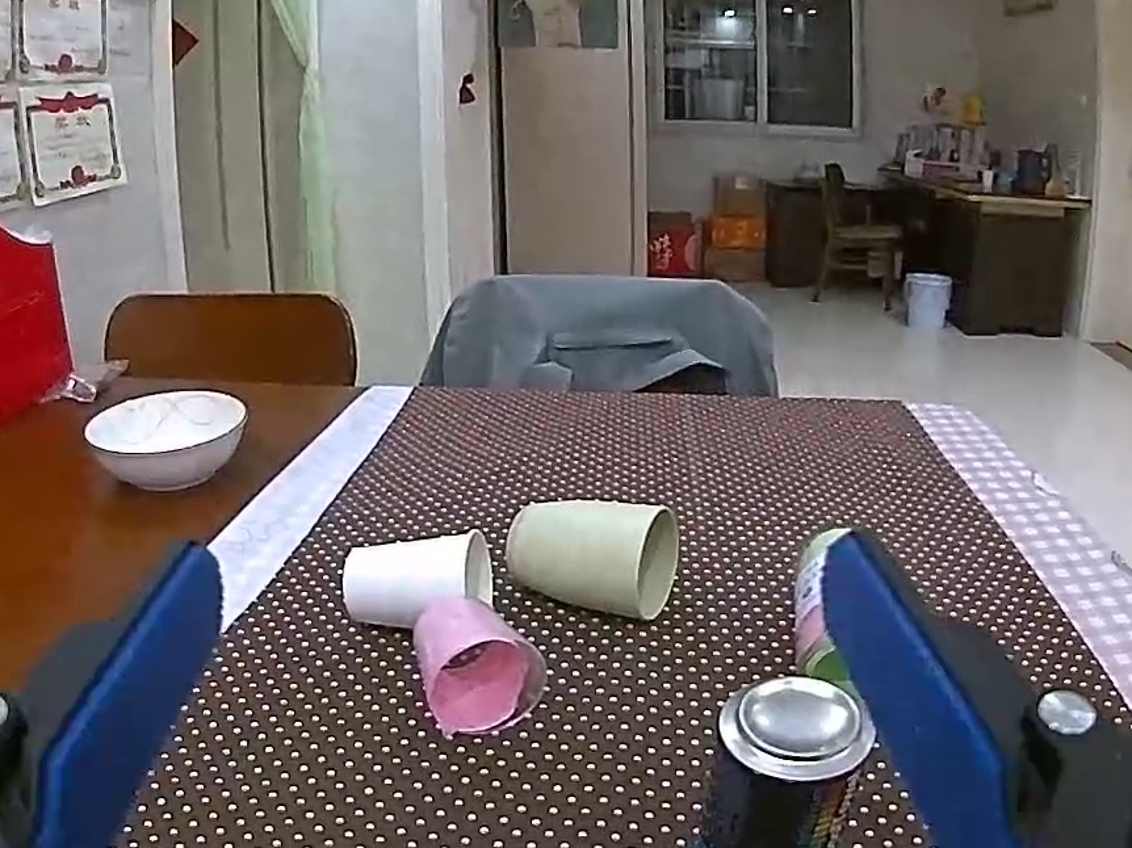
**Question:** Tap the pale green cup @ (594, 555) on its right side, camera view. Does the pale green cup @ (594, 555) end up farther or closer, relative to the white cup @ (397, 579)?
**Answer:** closer

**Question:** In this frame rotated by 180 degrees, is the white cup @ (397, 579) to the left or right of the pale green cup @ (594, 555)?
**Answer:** right

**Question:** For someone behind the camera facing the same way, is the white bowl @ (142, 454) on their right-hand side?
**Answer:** no

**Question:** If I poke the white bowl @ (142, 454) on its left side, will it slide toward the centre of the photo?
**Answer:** yes

